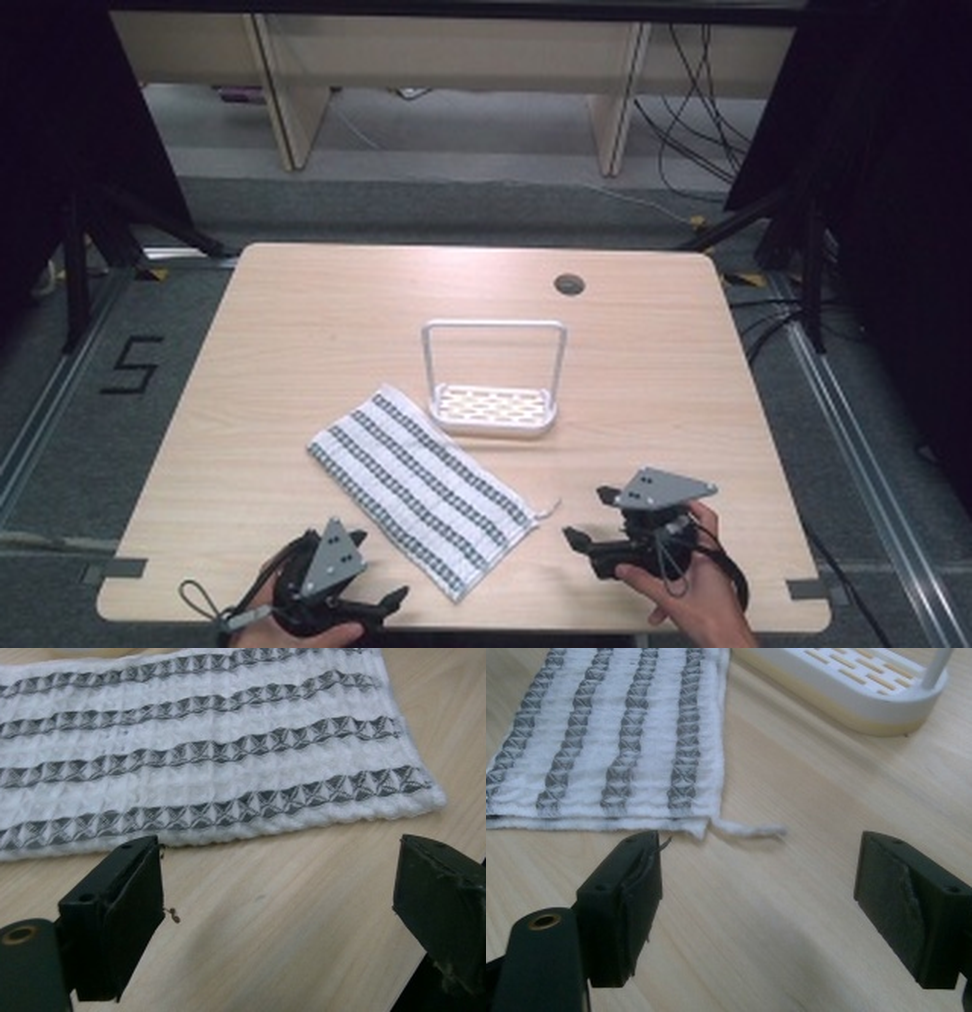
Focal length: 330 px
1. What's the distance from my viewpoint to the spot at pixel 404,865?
8.7 cm.
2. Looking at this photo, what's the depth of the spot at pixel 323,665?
18.8 cm.
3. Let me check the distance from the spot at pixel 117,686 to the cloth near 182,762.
7.6 cm.
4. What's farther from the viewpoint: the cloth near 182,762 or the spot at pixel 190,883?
The cloth near 182,762.
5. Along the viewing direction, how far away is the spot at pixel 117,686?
19.3 cm.
